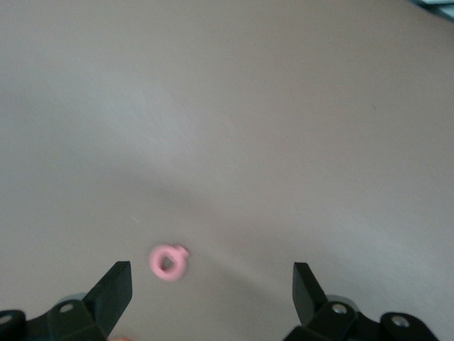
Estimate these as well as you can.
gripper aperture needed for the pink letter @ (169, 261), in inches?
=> approx. 1.5 in
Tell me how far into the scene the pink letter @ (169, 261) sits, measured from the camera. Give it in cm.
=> approx. 28.2 cm
